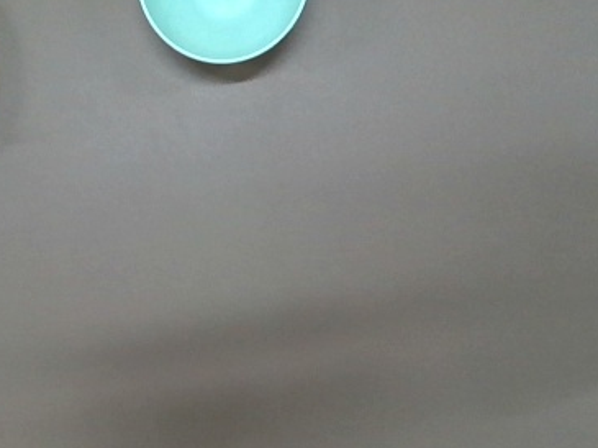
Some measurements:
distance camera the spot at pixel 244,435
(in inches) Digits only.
22.4

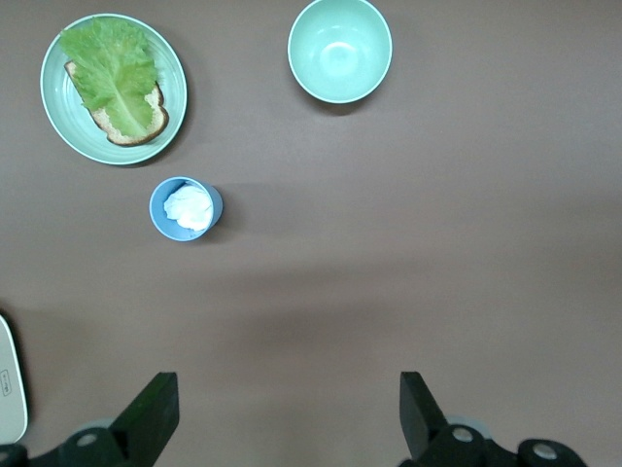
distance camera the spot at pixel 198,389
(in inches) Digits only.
23.6

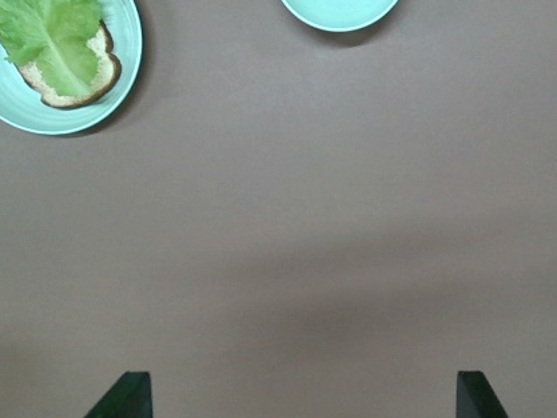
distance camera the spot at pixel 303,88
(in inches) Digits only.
21.5

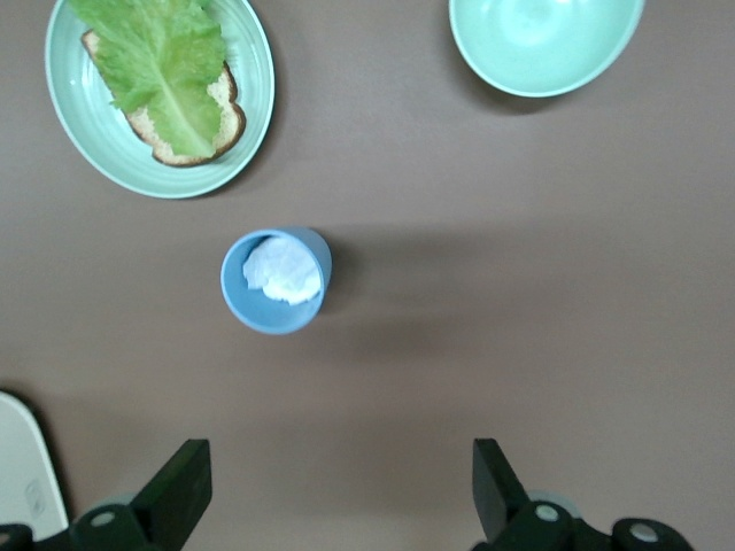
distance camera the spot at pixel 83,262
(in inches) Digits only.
17.5

